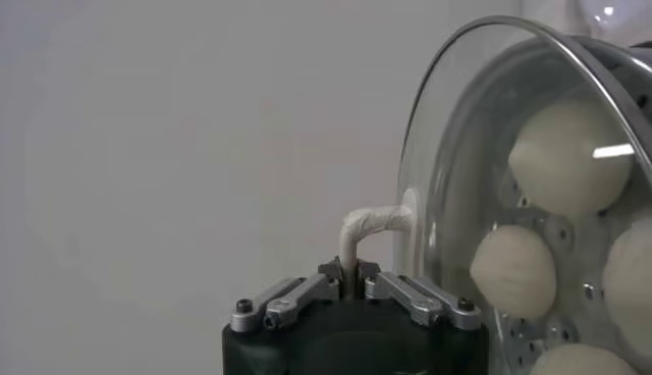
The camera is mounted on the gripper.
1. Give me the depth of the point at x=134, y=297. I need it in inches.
That's 19.4 in.
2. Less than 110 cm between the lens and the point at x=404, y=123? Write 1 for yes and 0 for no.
1
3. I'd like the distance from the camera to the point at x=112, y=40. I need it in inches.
Maybe 19.2 in.
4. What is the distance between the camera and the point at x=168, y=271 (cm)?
Estimated at 49.9 cm.
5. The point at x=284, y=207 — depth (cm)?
Estimated at 51.2 cm.
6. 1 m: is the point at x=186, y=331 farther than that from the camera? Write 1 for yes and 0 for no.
0
